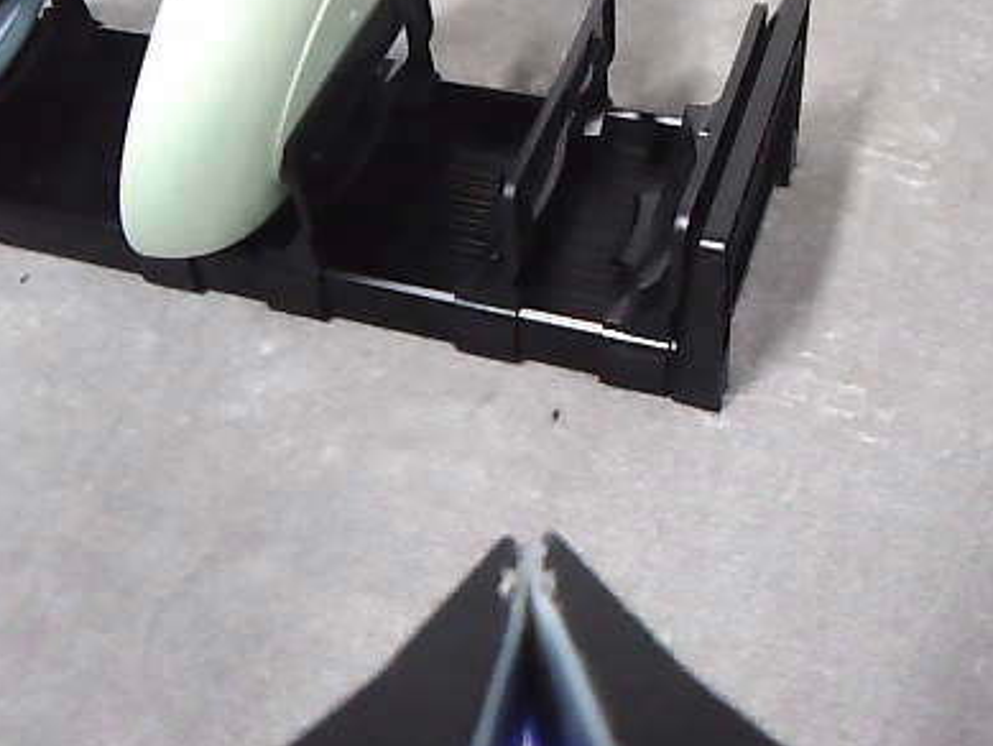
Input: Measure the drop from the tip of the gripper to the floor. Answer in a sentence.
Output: I'd estimate 19.6 centimeters.
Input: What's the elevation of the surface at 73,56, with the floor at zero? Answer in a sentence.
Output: It's 1.5 centimeters up.
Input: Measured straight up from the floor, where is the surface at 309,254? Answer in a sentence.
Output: It's 3.0 centimeters up.
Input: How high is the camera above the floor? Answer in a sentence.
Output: The camera is at 31.2 centimeters.
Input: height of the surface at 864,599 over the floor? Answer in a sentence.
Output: It's 0.0 centimeters up.
